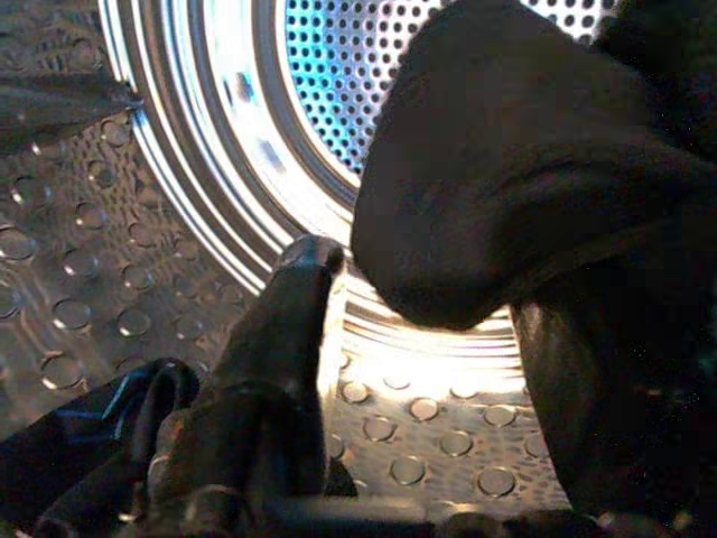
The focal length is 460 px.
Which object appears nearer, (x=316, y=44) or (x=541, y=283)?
(x=541, y=283)

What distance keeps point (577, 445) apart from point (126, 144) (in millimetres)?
442

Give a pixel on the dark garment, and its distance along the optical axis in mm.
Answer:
(527, 169), 57 mm

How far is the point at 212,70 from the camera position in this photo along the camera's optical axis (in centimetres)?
41.9

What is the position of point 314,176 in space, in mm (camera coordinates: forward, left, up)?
(465, 46, 84)

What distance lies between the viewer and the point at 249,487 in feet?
0.18

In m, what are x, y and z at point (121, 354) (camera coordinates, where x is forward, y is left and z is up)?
(0.318, 0.168, -0.069)

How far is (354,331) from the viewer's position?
406 mm

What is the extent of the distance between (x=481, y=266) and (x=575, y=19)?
41.9cm

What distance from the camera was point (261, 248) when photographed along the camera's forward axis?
17.62 inches

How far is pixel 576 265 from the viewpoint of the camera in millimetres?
60

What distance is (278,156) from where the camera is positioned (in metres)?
0.46

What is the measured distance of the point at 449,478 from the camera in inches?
12.17

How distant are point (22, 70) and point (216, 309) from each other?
235 millimetres

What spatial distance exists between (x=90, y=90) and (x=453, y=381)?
391mm

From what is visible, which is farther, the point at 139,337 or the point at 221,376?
the point at 139,337

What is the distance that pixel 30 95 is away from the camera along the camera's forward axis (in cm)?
33.7
